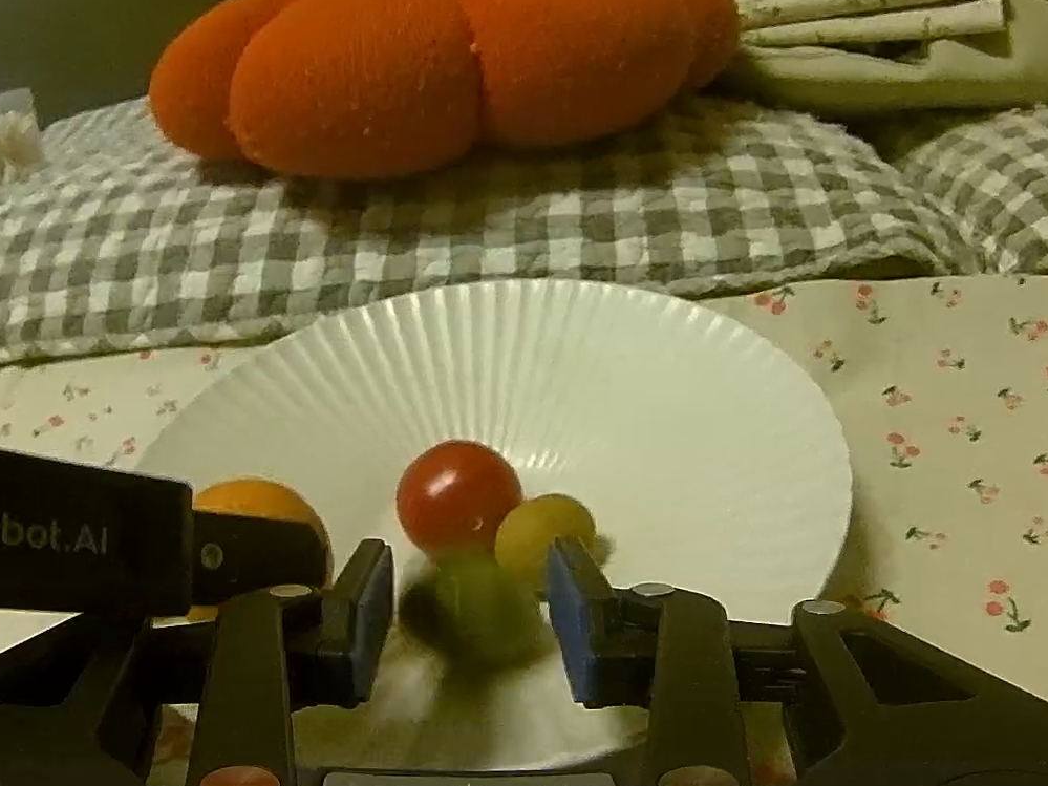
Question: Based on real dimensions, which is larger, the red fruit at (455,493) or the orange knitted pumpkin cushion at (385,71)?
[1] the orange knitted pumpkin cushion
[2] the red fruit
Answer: 1

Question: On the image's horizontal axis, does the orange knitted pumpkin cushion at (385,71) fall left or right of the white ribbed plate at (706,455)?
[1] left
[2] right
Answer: 1

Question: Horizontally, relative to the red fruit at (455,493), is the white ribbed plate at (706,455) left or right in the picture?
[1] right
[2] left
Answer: 1

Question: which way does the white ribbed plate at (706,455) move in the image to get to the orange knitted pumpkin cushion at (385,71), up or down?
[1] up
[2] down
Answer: 1

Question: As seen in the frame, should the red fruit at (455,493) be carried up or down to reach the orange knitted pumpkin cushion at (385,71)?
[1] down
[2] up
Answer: 2

